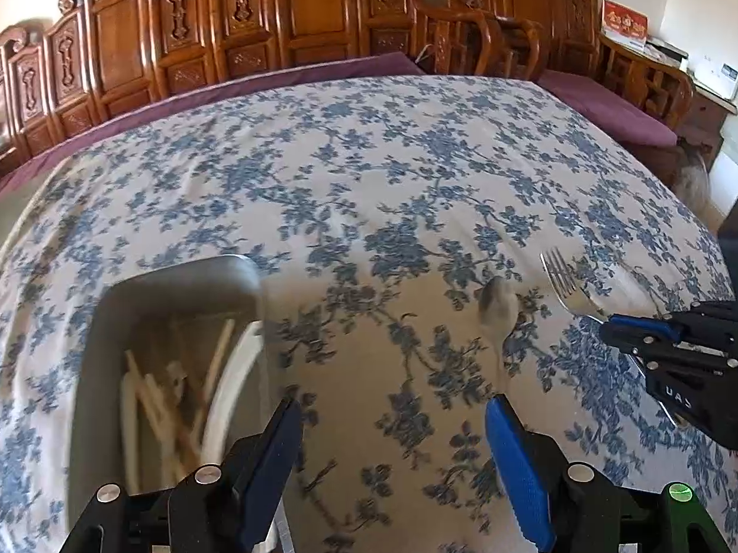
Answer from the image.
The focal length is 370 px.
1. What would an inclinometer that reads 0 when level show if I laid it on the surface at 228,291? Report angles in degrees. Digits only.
85
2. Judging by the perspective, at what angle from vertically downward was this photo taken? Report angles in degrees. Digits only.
42
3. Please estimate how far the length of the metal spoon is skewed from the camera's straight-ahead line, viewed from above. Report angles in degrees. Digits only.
12
